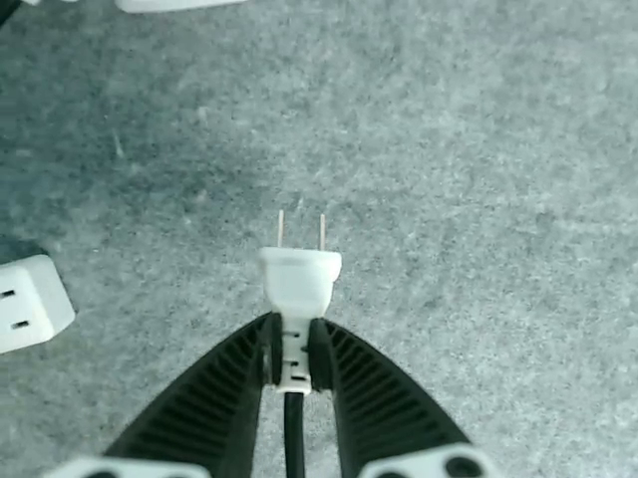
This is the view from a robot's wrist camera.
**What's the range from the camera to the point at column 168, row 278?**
180 mm

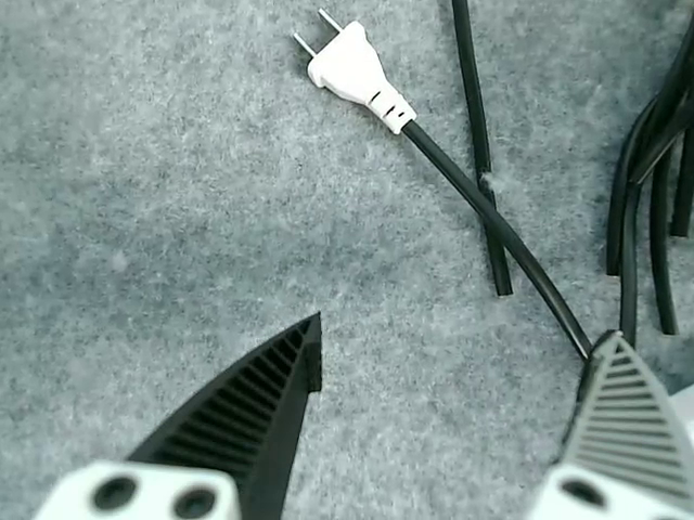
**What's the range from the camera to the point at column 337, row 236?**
176 mm

